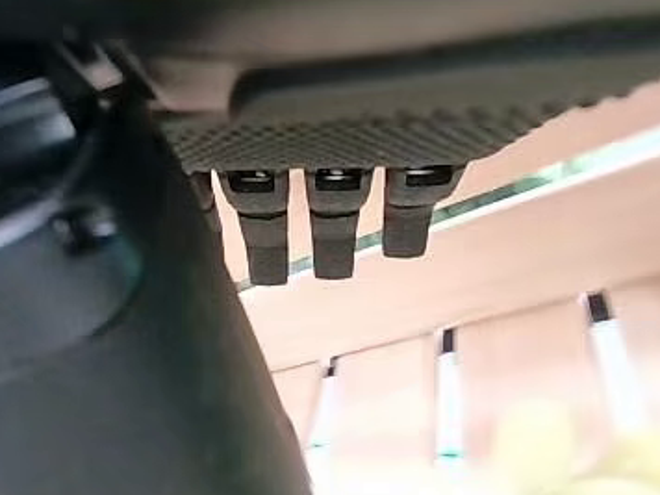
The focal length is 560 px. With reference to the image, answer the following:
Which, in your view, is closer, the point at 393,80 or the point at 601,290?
the point at 393,80

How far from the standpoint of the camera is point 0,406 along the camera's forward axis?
0.215ft

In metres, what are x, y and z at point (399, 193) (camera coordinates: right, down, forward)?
(0.016, -0.012, 0.136)

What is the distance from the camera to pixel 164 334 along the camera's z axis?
7.4 cm

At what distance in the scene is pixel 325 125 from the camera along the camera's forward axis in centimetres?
7.5

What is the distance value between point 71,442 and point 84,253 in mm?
24

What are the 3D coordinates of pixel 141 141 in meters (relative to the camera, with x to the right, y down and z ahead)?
(-0.022, -0.012, 0.066)

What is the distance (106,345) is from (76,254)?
0.01 meters

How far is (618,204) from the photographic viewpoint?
0.23 meters

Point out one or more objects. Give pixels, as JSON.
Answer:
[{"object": "crate", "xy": [640, 251]}]

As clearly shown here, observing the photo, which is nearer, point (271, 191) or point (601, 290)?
point (271, 191)

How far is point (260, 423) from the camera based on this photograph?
0.08 meters

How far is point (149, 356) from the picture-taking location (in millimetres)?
72

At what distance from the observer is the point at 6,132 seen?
2.24 inches

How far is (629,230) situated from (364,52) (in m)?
0.20

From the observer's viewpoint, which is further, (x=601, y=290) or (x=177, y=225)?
(x=601, y=290)

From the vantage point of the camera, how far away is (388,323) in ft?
0.88

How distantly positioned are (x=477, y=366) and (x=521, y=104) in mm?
189
